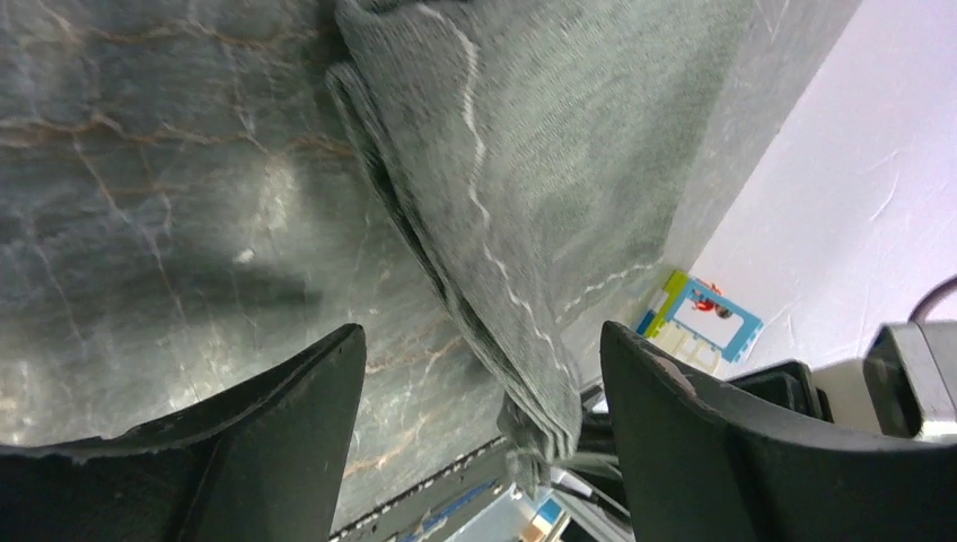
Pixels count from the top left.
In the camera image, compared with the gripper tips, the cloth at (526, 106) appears higher.
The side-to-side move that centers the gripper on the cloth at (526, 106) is 1.6 centimeters right.
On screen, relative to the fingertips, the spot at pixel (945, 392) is lower.
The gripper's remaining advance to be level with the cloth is 6.7 centimeters.
